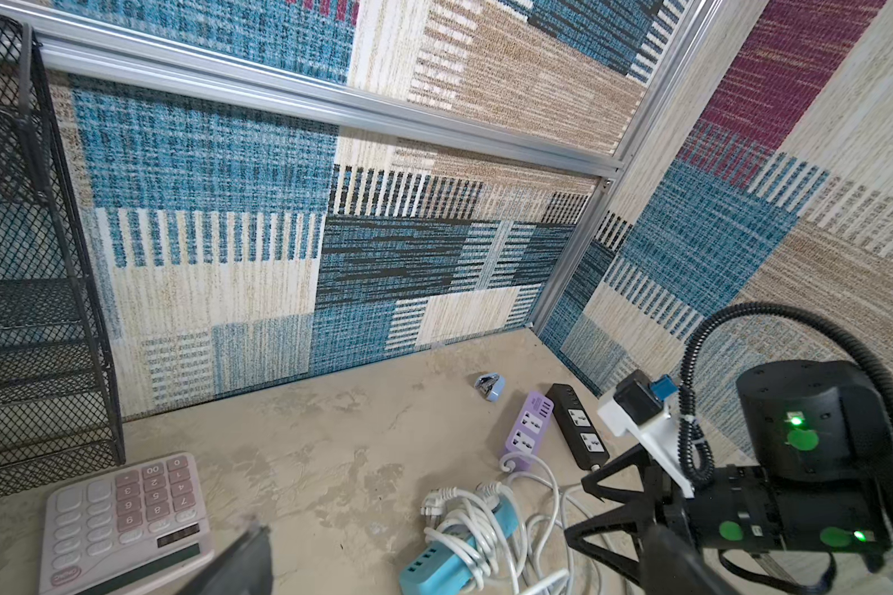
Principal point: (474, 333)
Prompt: Compute the offset of the blue power strip from the fingertips (where they meet when closed) in the camera frame, x right, y down, z forward, in m.
Response: -0.026, 0.186, 0.285

Prompt: In m, how far is the calculator from the fingertips along x, y and z, given camera axes x right, y down, z forward? Positive values mean it lies in that axis's positive direction from the fingertips.
Response: -0.312, 0.134, 0.258

